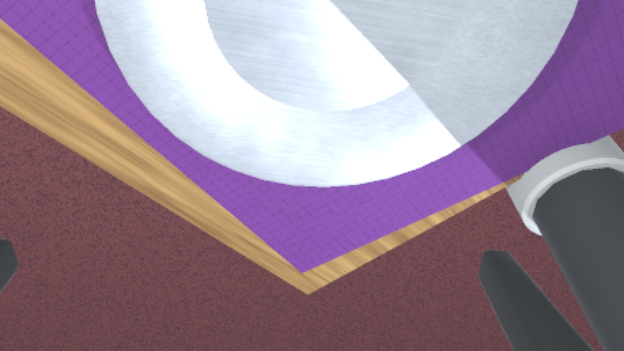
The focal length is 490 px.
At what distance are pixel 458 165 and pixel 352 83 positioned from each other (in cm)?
11.9

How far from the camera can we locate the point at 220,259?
1.534m

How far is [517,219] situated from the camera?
4.904 ft

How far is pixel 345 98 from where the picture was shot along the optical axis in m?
0.328

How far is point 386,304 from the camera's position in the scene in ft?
5.794

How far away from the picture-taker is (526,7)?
282 mm

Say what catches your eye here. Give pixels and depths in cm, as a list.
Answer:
- plate (333, 34): 29.5 cm

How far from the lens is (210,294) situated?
65.34 inches

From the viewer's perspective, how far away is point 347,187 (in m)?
0.390

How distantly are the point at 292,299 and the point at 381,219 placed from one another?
1360 mm

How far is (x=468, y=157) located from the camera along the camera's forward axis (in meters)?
0.377

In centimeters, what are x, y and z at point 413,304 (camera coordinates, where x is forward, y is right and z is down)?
(177.7, 36.9, 46.5)

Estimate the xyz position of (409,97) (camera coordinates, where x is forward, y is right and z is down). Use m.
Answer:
(0.328, 0.066, -0.053)

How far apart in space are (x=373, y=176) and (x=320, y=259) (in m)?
0.127
